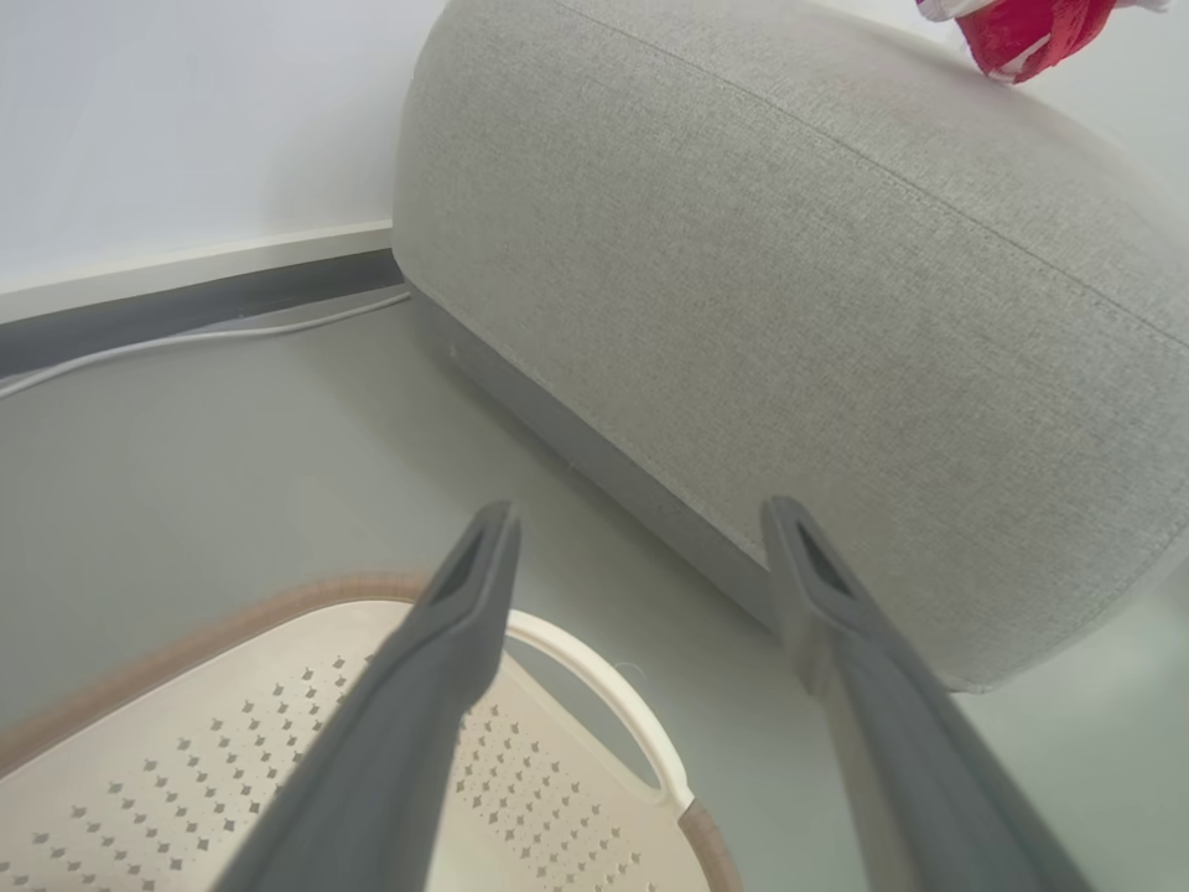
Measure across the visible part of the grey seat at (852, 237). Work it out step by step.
True size ~ 35.9 cm
Opposite edges: (627, 510), (984, 78)
Size in the image = sqrt((984 - 627)**2 + (510 - 78)**2) = 560 px
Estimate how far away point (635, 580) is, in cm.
50.2
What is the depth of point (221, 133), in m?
0.460
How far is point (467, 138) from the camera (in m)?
0.395
